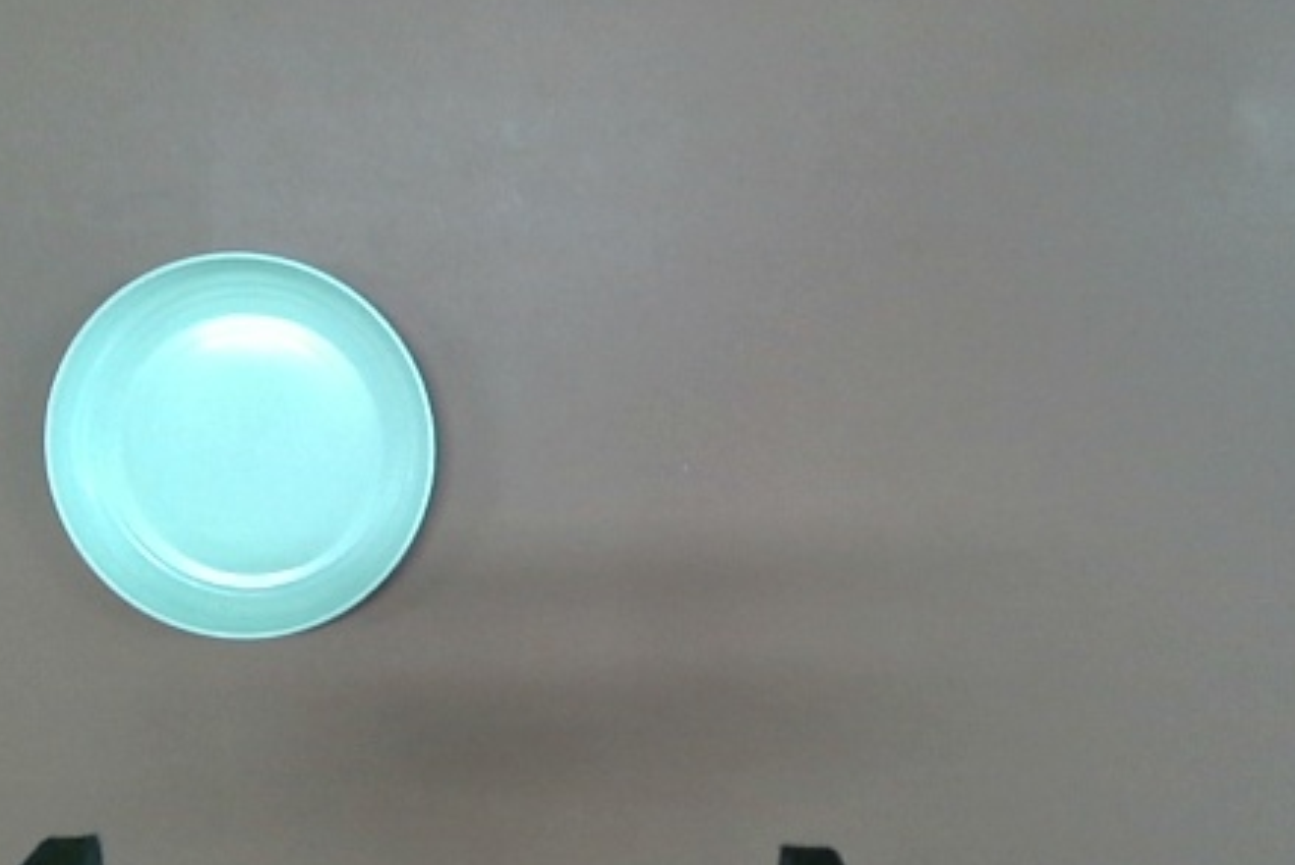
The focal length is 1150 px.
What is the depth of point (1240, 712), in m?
0.632
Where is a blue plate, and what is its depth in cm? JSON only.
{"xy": [240, 417], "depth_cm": 60.3}
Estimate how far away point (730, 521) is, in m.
0.617
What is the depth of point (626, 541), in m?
0.617
